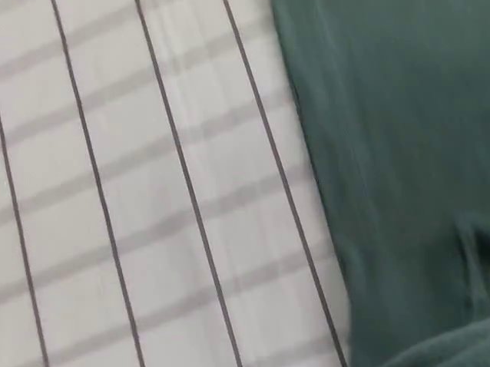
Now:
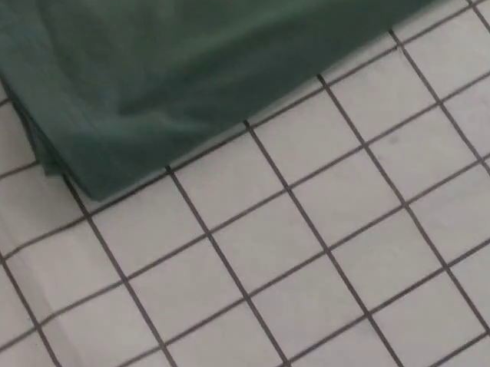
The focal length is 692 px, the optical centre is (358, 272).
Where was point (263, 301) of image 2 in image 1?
out of view
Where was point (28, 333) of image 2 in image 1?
out of view
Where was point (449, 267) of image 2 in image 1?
out of view
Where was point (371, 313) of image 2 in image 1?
out of view
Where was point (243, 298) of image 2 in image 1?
out of view
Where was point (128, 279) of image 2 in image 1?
out of view
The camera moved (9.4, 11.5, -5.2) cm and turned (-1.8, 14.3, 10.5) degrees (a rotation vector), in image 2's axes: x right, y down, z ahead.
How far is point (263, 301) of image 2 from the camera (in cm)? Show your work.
Match in image 1: out of view, so can't triangulate
Depth by eye: about 35.0 cm
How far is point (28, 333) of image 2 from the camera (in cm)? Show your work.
Match in image 1: out of view, so can't triangulate
Depth by eye: about 34.6 cm
